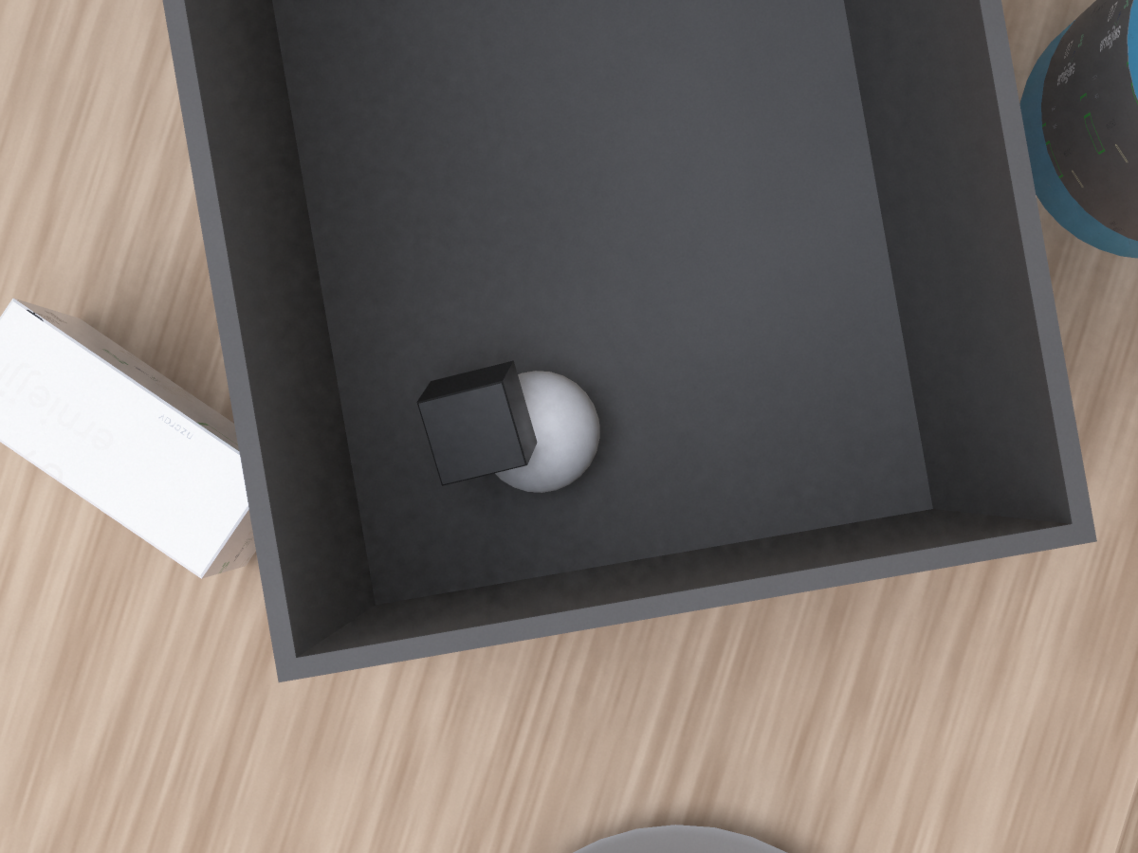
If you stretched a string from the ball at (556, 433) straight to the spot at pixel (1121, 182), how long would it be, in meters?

0.191

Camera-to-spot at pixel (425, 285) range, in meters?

0.772

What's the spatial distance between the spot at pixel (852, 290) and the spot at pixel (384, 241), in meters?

0.158

